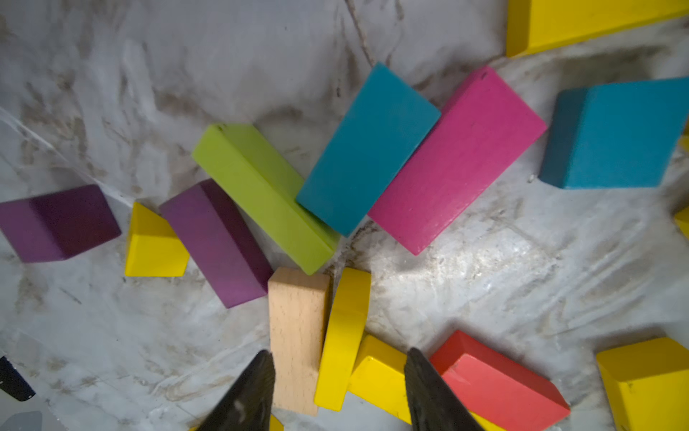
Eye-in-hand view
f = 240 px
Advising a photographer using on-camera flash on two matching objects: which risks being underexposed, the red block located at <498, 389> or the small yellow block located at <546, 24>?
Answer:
the red block
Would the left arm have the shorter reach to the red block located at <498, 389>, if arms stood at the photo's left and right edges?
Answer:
no
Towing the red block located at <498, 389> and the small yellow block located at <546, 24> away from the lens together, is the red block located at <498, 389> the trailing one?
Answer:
no
